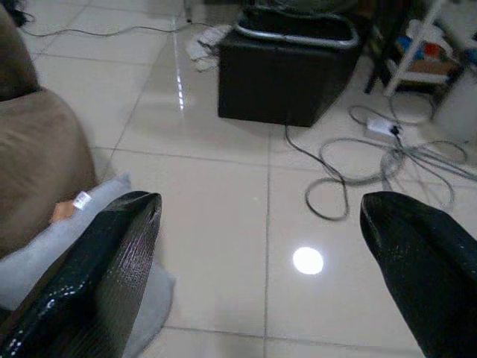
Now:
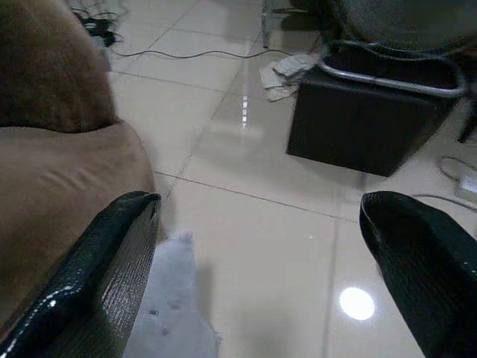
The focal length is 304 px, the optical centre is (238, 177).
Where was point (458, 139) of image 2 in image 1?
[364, 91]
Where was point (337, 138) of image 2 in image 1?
[261, 95]
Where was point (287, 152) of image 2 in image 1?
[219, 115]
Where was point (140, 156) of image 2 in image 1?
[70, 118]
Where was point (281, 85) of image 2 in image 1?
[207, 55]
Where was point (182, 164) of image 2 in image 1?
[118, 136]
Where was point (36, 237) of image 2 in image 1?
out of view
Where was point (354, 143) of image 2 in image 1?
[276, 99]
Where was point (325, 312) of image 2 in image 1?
[264, 244]
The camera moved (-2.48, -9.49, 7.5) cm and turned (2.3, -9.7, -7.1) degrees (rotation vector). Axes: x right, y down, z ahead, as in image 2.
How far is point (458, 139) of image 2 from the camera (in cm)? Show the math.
In image 1: (364, 91)
Lens distortion: small
Without the rotation = (364, 91) rotated by (-2.3, 9.7, 7.1) degrees = (438, 117)
Parallax in y = 117 - 139 = -22 px
Pixels from centre = 117 - 177 = -60 px
Depth = (focal length * move down - pixels from centre * move ahead) / parallax = (304 * (-9.49) - (-60) * 7.5) / (-22) = (-2884.96 - (-450)) / (-22) = -2434.96 / (-22) = 110.7 cm
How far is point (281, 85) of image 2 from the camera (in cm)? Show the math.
In image 1: (207, 55)
Lens distortion: small
Without the rotation = (207, 55) rotated by (-2.3, 9.7, 7.1) degrees = (273, 69)
Parallax in y = 69 - 85 = -16 px
Pixels from centre = 69 - 177 = -108 px
Depth = (focal length * move down - pixels from centre * move ahead) / parallax = (304 * (-9.49) - (-108) * 7.5) / (-16) = (-2884.96 - (-810)) / (-16) = -2074.96 / (-16) = 129.7 cm
